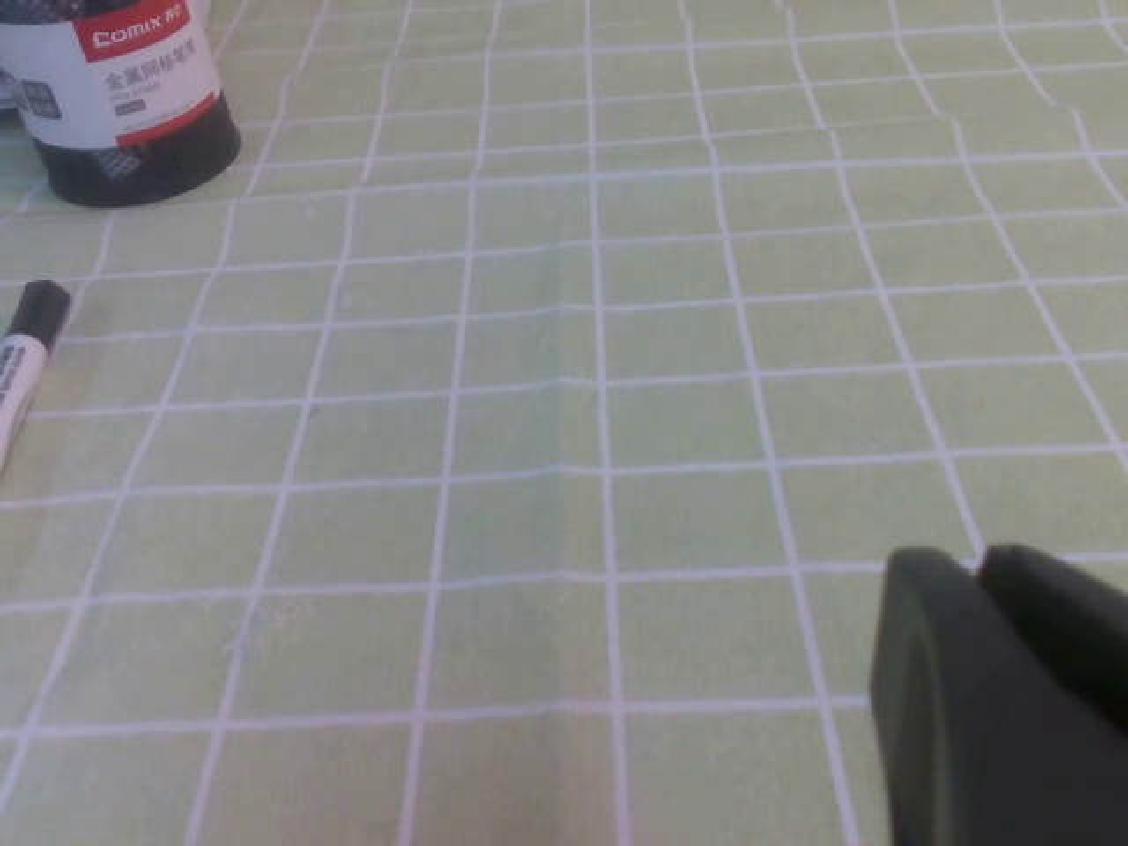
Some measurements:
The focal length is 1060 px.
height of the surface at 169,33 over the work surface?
6.1cm
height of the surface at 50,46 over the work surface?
6.8cm
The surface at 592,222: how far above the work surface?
0.0cm
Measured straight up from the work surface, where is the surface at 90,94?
4.8cm
